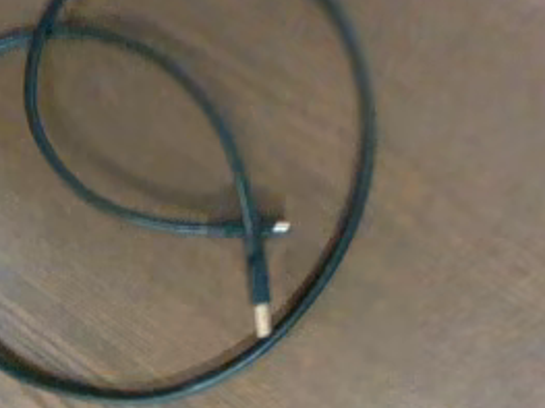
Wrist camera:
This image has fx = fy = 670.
> Compute the depth of the surface at (403, 199) in camera coordinates.
[a] 11.7 in
[b] 5.8 in
a
> Tell me the distance from the viewpoint to the surface at (61, 36).
[a] 12.1 in
[b] 23.4 in
a
> Checking: how far is the surface at (266, 152) from my camera right now?
[a] 5.0 in
[b] 7.7 in
[c] 11.8 in
[d] 3.2 in
c
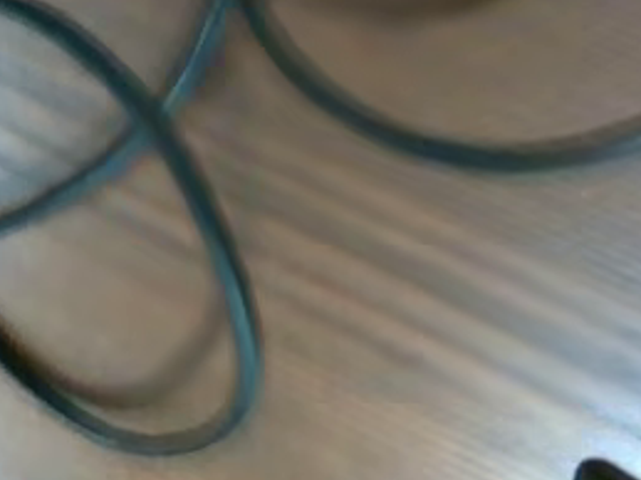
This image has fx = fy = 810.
> Compute the depth of the surface at (179, 268) in camera coordinates.
[a] 21.7 in
[b] 13.2 in
[c] 8.0 in
[d] 35.8 in
c
> Tell me the distance from the viewpoint to the surface at (619, 144).
[a] 11.4 in
[b] 6.6 in
b
> Checking: how far is the surface at (95, 181) from my camera right now?
[a] 11.8 in
[b] 17.6 in
[c] 26.2 in
[d] 7.9 in
d
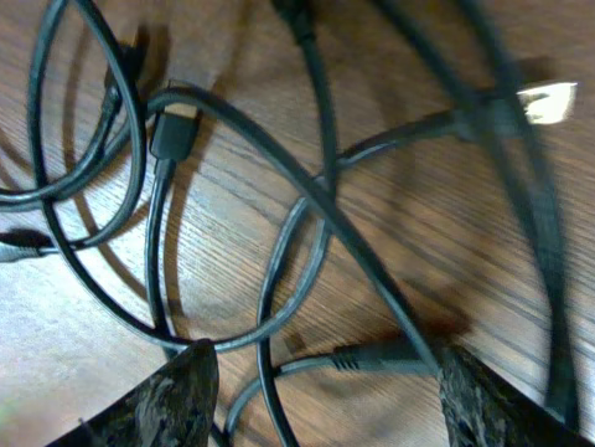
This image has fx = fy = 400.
> Compute the depth of the surface at (24, 243) in camera coordinates.
[a] 9.0 in
[b] 15.3 in
a
> Tell me the distance from the viewpoint to the surface at (371, 352).
[a] 3.7 in
[b] 6.0 in
b
> Checking: how far is the surface at (164, 388) from my camera right now?
[a] 2.8 in
[b] 1.4 in
[c] 5.8 in
[d] 12.0 in
a
